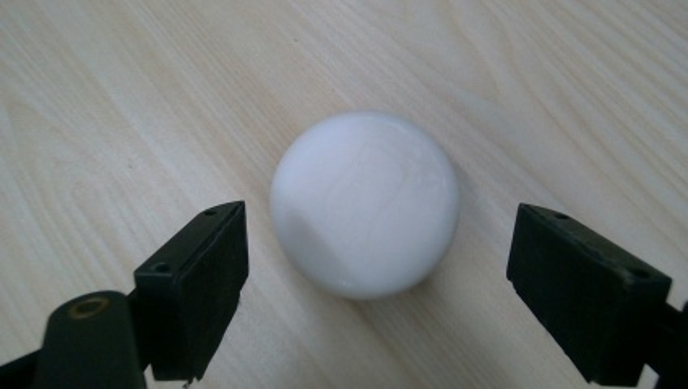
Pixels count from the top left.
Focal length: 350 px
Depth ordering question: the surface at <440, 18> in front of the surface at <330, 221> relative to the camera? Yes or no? no
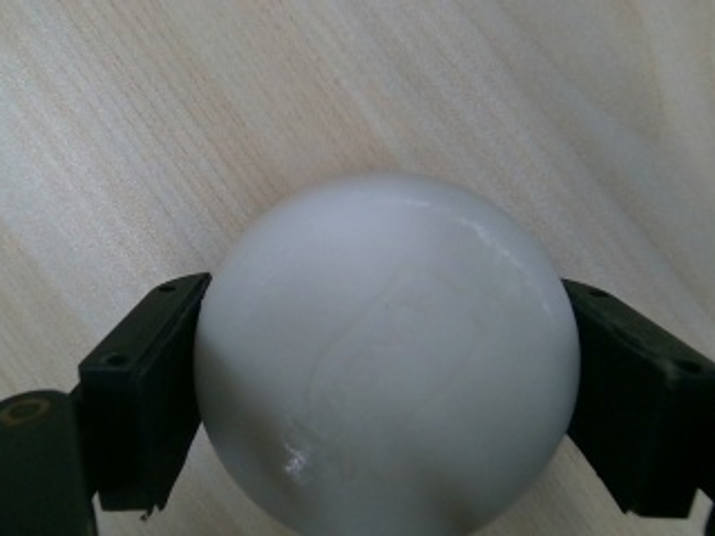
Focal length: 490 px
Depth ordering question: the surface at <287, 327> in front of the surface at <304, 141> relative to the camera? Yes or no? yes
